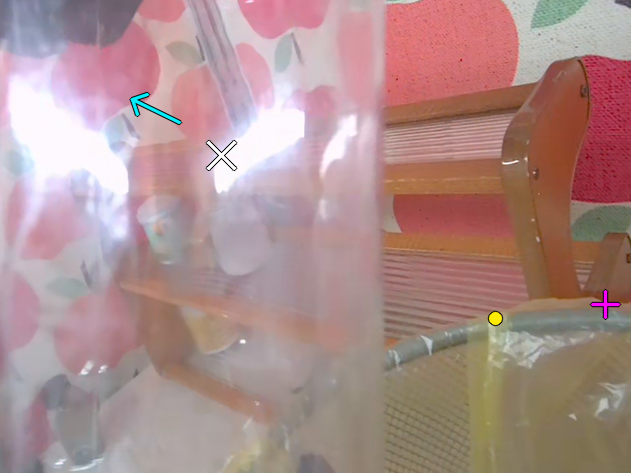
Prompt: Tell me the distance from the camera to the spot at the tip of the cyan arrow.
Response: roughly 59 mm

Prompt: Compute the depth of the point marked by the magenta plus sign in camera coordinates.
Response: roughly 221 mm

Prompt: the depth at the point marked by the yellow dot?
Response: roughly 228 mm

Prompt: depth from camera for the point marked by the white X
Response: roughly 64 mm

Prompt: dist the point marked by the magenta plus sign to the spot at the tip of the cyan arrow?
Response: roughly 205 mm

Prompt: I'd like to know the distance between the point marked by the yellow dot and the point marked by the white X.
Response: roughly 185 mm

